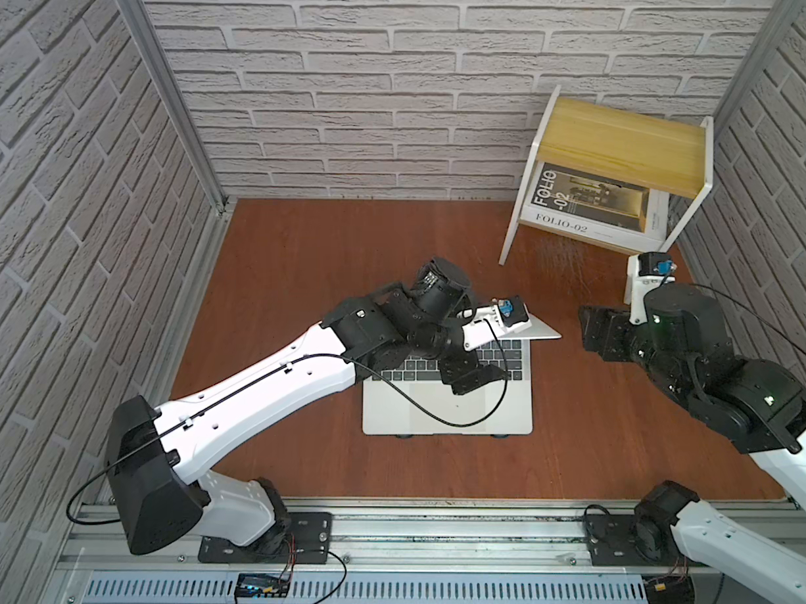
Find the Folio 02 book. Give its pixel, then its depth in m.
(565, 197), 0.962 m
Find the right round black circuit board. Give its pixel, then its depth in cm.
(667, 595), 72.6 cm
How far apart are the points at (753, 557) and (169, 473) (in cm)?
63.7
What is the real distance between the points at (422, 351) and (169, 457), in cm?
28.3
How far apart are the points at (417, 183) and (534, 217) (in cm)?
37.3
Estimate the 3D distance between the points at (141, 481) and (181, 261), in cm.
78.8
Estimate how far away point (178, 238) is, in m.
1.079
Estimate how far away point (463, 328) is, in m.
0.625
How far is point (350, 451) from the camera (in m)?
0.843
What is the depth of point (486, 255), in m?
1.116
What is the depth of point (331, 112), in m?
1.065
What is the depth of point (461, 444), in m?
0.854
